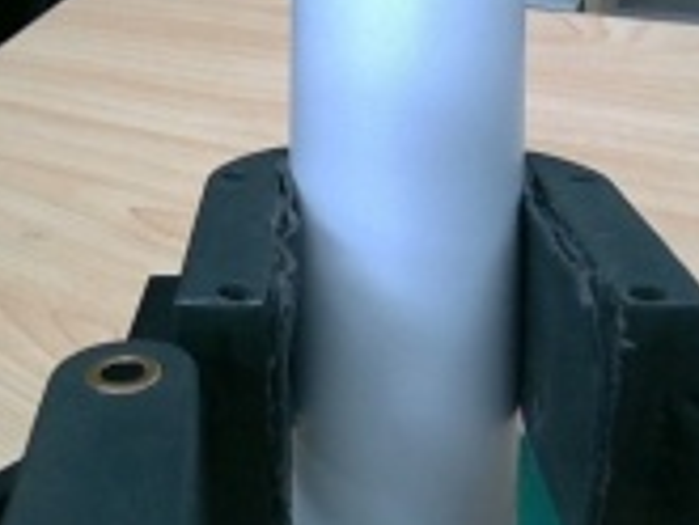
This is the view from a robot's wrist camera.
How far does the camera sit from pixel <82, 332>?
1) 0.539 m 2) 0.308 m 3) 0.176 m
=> 2
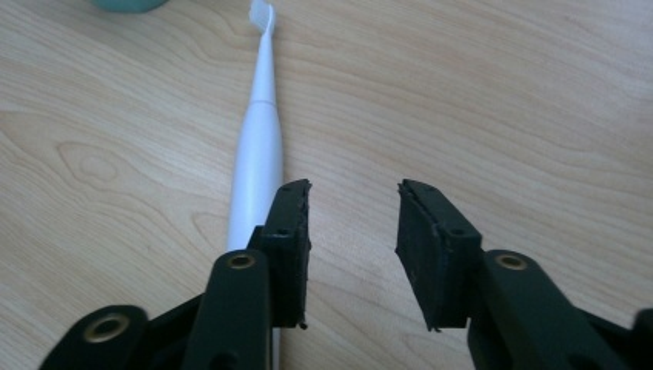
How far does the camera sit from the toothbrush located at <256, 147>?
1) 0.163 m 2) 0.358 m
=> 1
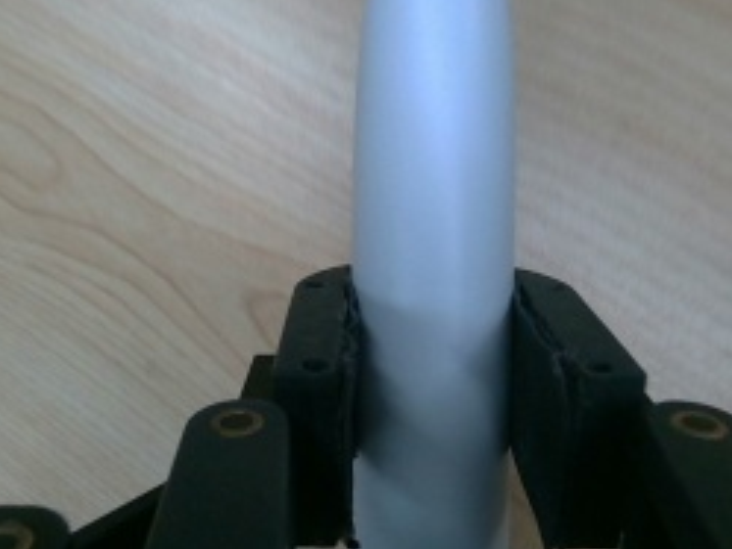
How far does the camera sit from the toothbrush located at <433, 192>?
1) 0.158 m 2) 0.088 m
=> 2
